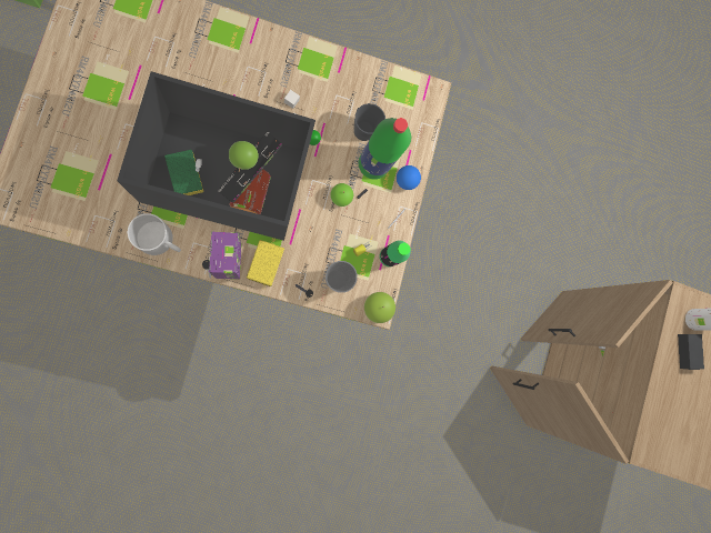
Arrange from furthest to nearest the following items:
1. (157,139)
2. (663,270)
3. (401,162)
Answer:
(663,270)
(401,162)
(157,139)

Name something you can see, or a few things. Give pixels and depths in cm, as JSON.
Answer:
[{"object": "ball", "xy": [408, 178], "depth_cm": 149.0}, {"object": "bottle", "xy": [384, 148], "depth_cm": 130.2}, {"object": "mug", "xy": [150, 234], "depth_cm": 142.7}, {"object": "cup", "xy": [367, 120], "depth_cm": 154.1}]

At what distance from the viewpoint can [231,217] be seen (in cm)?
132.0

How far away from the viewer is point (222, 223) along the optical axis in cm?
145.0

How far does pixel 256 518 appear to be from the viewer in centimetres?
221.0

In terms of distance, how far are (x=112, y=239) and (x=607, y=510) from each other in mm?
2291

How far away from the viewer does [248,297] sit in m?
2.289

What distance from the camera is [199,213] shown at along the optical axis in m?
1.383

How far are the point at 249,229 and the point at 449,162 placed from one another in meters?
1.308

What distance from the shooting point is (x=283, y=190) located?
1.495 metres

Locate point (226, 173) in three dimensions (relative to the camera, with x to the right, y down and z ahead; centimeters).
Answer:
(-33.9, -24.3, 147.4)

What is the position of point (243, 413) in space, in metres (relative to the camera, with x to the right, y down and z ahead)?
(-0.445, 0.587, 2.242)

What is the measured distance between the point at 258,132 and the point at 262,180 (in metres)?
0.138

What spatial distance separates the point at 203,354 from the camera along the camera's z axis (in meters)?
2.239

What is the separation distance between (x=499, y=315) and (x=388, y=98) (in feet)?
4.072

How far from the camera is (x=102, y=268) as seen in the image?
2.210 meters

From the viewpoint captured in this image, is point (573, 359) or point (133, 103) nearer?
point (133, 103)

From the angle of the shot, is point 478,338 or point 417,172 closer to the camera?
point 417,172
